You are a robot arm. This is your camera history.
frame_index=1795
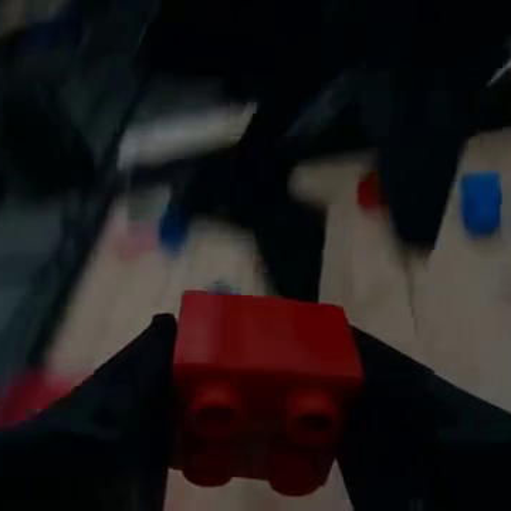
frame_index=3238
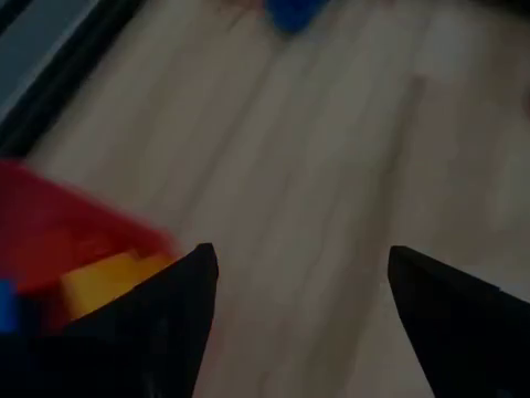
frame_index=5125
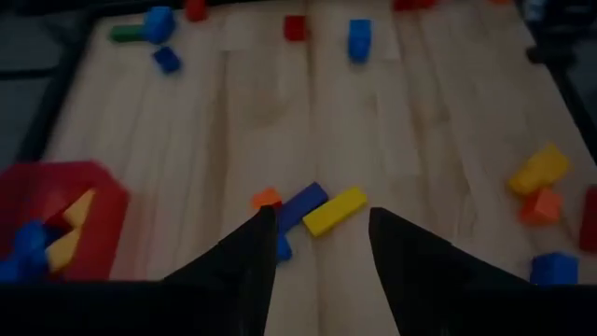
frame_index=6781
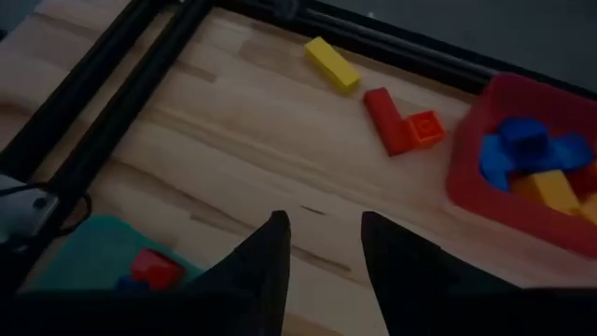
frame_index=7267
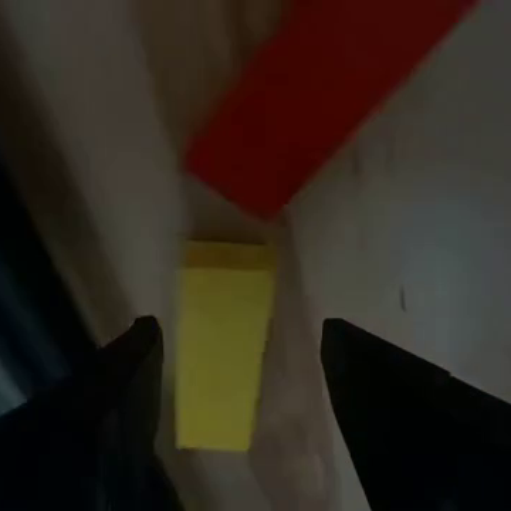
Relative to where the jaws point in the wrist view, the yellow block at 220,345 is 0.9 centimeters down.
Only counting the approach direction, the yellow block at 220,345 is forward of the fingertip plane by 1.2 centimeters.
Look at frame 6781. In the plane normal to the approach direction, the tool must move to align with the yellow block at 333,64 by 2.6 centimeters to the right and 5.1 centimeters up.
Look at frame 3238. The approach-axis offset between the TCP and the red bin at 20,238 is 10.4 centimeters.
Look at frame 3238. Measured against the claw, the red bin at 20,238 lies left.
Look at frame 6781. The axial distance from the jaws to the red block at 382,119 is 22.1 centimeters.
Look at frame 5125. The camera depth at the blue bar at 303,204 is 34.9 centimeters.
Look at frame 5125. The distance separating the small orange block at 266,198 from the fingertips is 23.5 centimeters.
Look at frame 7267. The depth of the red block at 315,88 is 8.6 centimeters.
